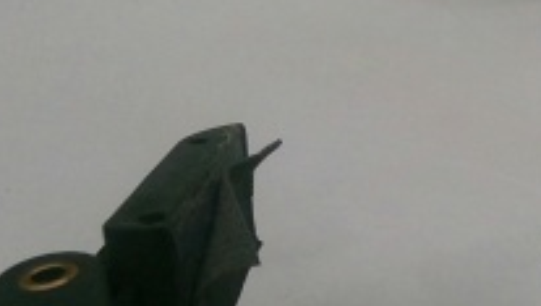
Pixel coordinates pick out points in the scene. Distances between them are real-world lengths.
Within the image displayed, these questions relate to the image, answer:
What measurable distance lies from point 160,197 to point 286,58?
14.7 cm

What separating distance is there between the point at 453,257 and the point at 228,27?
0.439ft

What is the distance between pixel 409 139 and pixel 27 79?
0.437 ft

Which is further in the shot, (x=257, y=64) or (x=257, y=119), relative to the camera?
(x=257, y=64)

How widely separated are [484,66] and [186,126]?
0.119 metres

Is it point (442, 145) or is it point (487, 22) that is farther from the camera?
point (487, 22)

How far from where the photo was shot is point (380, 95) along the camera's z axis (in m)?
0.209

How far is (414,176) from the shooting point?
0.592 feet

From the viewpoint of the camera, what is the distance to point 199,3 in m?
0.252

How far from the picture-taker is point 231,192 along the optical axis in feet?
0.320

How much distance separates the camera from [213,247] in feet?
0.303

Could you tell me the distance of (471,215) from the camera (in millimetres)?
168

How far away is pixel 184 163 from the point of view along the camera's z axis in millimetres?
98

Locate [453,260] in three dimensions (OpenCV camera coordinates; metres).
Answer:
(0.053, 0.031, 0.157)

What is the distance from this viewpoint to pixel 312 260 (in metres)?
0.159

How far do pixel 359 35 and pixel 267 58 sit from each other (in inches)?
1.61

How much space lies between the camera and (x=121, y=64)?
22.2 centimetres

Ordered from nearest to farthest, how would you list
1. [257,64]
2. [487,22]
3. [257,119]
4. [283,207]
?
[283,207] < [257,119] < [257,64] < [487,22]

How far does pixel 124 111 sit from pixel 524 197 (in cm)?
13.6

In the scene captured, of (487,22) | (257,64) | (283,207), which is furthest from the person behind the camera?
(487,22)

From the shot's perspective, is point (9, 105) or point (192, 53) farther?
point (192, 53)

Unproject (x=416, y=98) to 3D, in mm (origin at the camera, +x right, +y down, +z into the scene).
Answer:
(55, -21, 208)

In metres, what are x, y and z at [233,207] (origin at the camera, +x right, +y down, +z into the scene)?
(-0.006, 0.009, 0.098)
